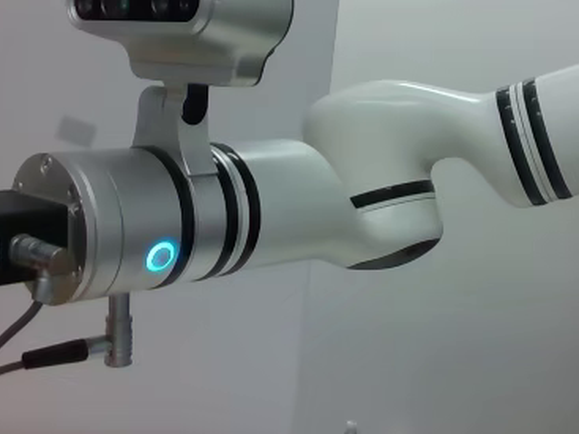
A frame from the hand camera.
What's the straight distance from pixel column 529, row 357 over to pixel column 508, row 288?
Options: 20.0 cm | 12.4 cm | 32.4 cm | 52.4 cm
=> 20.0 cm
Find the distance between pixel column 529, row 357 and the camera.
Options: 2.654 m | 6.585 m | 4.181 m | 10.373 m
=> 2.654 m
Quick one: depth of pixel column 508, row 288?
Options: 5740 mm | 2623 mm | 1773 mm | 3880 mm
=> 2623 mm
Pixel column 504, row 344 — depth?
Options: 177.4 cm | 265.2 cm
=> 265.2 cm
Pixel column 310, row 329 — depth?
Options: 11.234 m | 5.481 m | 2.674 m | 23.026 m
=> 2.674 m
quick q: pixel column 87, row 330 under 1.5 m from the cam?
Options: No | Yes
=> Yes
